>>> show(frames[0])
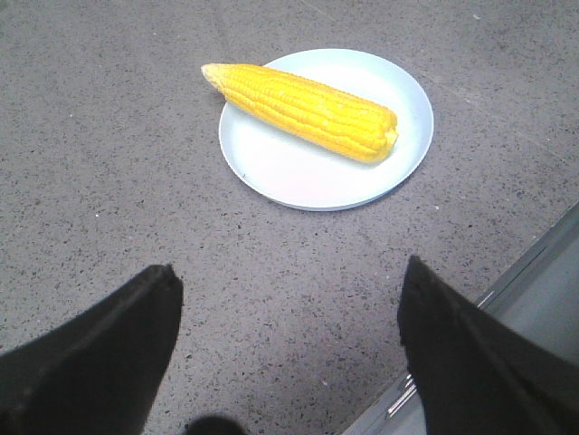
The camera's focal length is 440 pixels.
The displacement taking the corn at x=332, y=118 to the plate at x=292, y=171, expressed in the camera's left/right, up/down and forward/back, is 31 mm to the left, 40 mm down and 29 mm forward.
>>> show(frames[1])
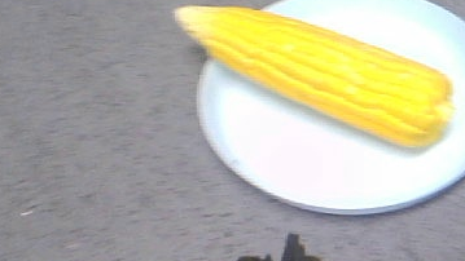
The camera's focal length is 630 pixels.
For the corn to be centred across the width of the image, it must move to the left.
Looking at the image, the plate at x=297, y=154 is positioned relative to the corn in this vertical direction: down.
